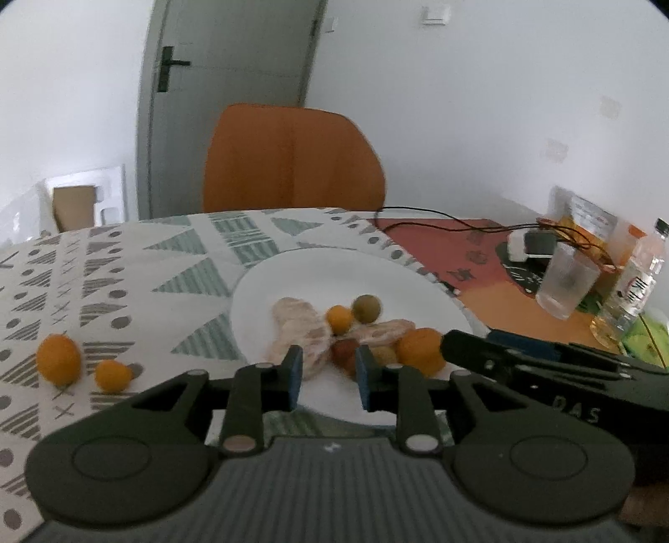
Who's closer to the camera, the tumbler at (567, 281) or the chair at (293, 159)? tumbler
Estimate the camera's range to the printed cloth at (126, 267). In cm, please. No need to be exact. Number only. 27
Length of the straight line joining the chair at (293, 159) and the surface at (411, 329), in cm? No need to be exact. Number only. 59
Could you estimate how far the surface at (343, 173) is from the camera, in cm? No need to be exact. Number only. 75
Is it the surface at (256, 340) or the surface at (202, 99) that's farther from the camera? surface at (202, 99)
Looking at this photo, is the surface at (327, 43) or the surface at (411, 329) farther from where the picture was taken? surface at (327, 43)
